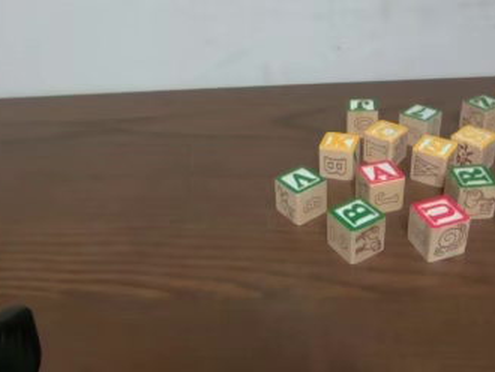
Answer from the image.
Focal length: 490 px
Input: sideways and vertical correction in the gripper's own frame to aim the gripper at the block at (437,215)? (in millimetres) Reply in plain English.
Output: The sideways and vertical offset from the gripper's axis to the block at (437,215) is 113 mm to the right and 104 mm down.
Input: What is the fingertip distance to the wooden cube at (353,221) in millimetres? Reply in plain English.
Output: 242 mm in a straight line.
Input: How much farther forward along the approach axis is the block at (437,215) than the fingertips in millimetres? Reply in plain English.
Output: It's 209 mm.
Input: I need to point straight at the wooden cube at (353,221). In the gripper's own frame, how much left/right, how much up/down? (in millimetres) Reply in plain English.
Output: Shift 57 mm to the right and 109 mm down.
